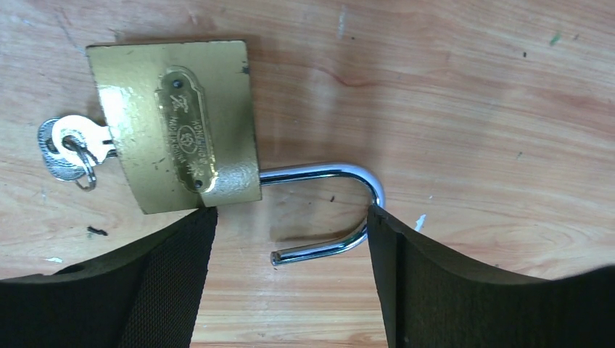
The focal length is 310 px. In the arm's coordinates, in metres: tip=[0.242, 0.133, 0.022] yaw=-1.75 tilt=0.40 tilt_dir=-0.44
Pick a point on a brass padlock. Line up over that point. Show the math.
Brass padlock: pixel (173, 86)
Spot straight below the gripper: (291, 204)
Error right in the picture ~ -0.039 m
Error up in the picture ~ 0.063 m
Picture right, in the arm's axes = (cos(yaw), sin(yaw)) = (cos(-1.75), sin(-1.75)) = (-0.178, -0.984)
Picture up, in the arm's axes = (-sin(yaw), cos(yaw)) = (0.984, -0.178)
Move = error right * picture right + error up * picture up = -0.039 * (-0.178, -0.984) + 0.063 * (0.984, -0.178) = (0.069, 0.027) m
New position = tip + move = (0.242, 0.133) + (0.069, 0.027) = (0.311, 0.160) m
Length of the move = sqrt(0.069**2 + 0.027**2) = 0.074 m
Lined up to begin with (within 0.02 m)? 0.074 >= 0.02, so no
